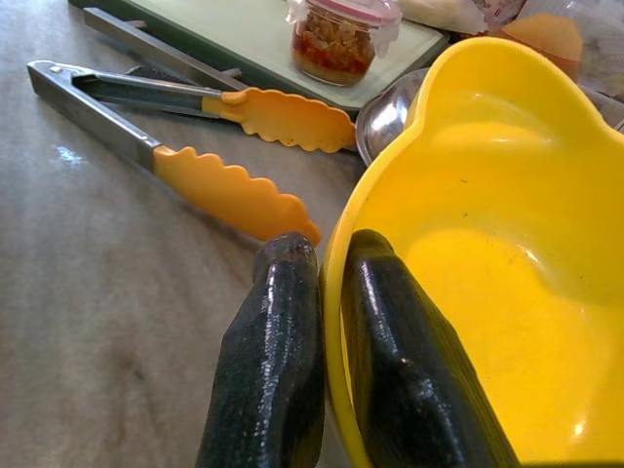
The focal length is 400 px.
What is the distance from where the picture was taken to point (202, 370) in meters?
0.128

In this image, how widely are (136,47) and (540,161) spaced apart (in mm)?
251

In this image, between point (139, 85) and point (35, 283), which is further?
point (139, 85)

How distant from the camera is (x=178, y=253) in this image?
0.159 meters

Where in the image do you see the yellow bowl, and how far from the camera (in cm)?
(487, 243), 15.8 cm

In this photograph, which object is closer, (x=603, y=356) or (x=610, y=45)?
(x=603, y=356)

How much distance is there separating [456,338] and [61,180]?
0.569ft

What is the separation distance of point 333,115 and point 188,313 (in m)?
0.145

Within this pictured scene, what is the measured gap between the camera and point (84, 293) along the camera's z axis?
0.136 meters

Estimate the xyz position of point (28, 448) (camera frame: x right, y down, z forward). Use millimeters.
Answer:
(-73, 57, 103)

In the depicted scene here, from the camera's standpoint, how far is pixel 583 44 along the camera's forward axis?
297 millimetres

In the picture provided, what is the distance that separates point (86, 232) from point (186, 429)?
0.286 ft

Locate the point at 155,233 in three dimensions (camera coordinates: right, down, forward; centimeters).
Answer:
(-6.4, 0.2, 16.2)

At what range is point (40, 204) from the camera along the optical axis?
0.521 ft

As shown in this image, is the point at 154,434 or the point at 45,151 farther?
the point at 45,151

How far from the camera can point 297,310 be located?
6.5 cm

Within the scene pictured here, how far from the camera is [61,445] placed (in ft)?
0.343

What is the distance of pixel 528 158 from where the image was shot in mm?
151
